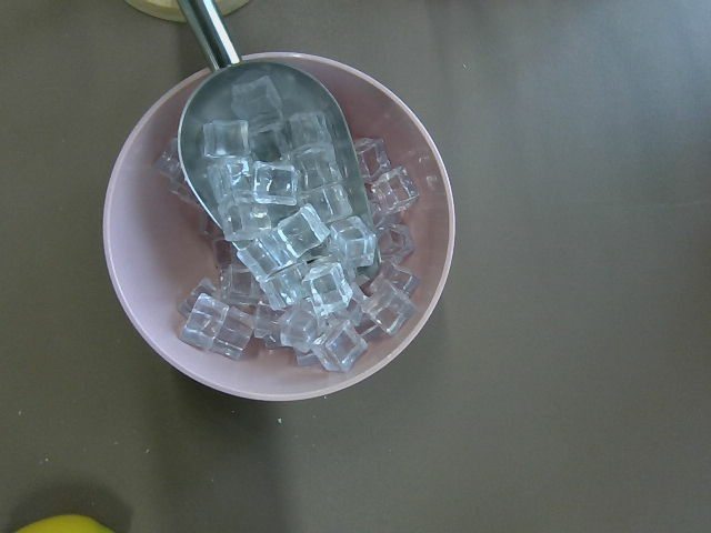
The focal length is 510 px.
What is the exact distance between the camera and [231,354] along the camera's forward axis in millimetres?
321

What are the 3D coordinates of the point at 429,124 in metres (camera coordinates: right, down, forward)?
(0.056, -0.108, 0.395)

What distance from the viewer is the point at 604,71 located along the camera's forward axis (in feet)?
1.318

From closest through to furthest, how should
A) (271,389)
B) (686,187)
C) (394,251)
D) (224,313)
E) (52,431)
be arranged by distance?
(271,389) < (224,313) < (394,251) < (52,431) < (686,187)

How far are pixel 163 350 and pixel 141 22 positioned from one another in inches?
10.42

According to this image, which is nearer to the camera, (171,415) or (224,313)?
(224,313)

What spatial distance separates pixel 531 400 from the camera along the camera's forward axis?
38.4 cm

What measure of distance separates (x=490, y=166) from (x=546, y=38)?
112 mm

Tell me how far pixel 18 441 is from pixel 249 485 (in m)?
0.171

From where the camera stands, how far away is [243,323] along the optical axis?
1.067 feet

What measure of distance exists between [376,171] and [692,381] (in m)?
0.289

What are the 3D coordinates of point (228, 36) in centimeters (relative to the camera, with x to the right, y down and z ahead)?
(-6.9, -12.3, 27.5)

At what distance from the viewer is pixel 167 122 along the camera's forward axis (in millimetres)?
306

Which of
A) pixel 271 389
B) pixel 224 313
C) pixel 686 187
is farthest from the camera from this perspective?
pixel 686 187

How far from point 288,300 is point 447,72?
0.737ft

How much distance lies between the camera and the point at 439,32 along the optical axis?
1.312 feet

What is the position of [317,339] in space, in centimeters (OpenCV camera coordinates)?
(-2.4, 4.5, 30.8)

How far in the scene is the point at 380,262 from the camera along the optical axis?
333mm

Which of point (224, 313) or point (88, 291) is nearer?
point (224, 313)

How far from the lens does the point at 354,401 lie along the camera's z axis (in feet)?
1.249

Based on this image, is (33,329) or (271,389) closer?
(271,389)

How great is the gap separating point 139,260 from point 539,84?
31.8cm

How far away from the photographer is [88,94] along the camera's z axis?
0.389m
